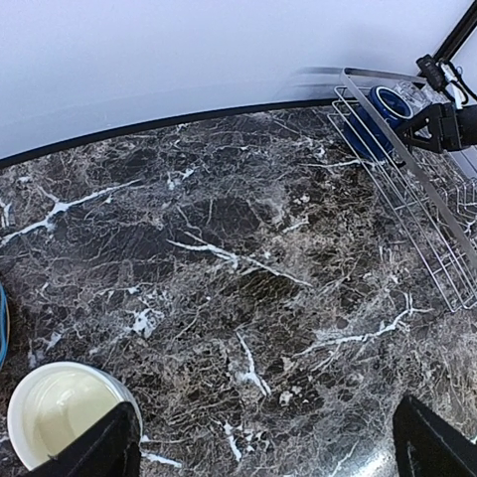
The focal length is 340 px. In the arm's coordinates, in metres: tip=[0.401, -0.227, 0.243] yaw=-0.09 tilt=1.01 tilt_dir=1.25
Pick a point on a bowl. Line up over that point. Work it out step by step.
Bowl: at (64, 397)
Spot straight below the gripper: (184, 424)
Offset right in the image: about -0.112 m
Offset up in the image: about 0.011 m
Image right, in the arm's axes = (cos(yaw), sin(yaw)) = (cos(-0.09), sin(-0.09)) = (0.996, -0.090)
Image up, in the arm's axes = (-sin(yaw), cos(yaw)) = (0.090, 0.996)
Move = offset right * image right + offset up * image up = -0.112 * (0.996, -0.090) + 0.011 * (0.090, 0.996) = (-0.111, 0.021) m
New position = tip + move = (0.401, -0.227) + (-0.111, 0.021) = (0.290, -0.206) m
Length of the move = sqrt((-0.111)^2 + 0.021^2) = 0.113 m
Lined up before the move (within 0.02 m)? 0.113 >= 0.02, so no
